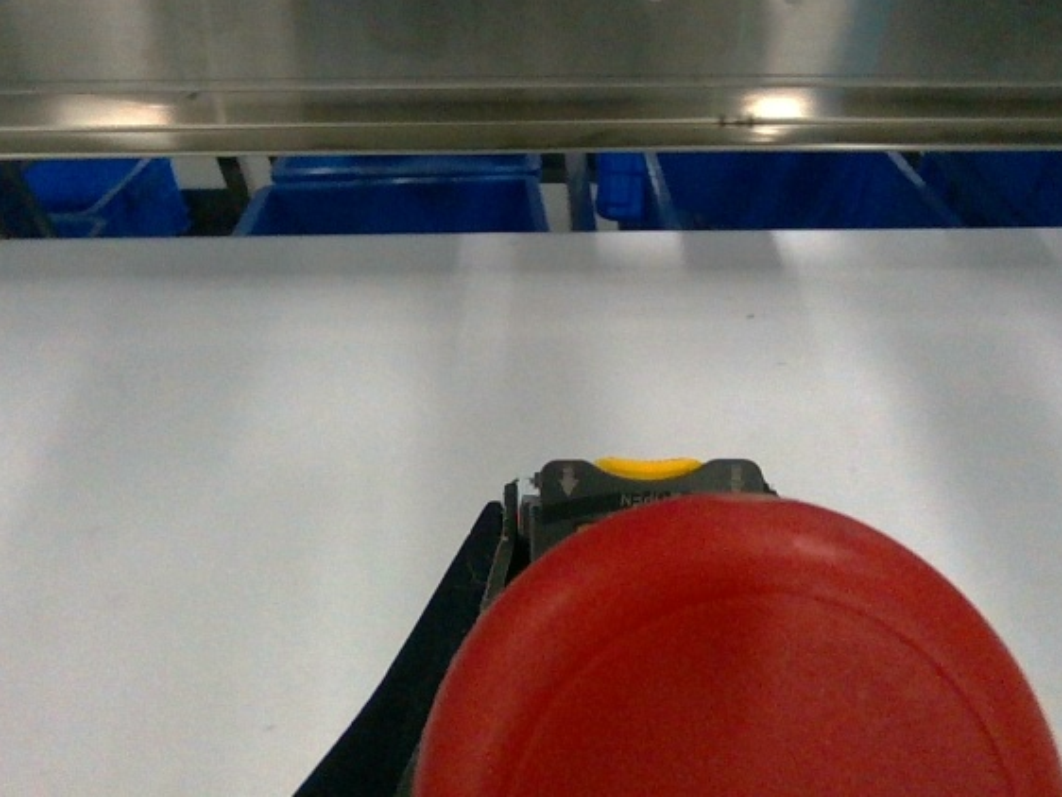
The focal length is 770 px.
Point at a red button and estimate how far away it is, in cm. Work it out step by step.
Position in the image: (741, 656)
Opposite edges: (462, 646), (1004, 646)
Span in the image = 1004 - 462 = 542 px
True span ≈ 4.6 cm
Depth = focal length · true span / span in the image = 770 · 4.6 / 542 = 6.5 cm
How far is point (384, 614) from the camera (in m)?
0.295
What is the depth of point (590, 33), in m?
0.324
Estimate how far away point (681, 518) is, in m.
0.069
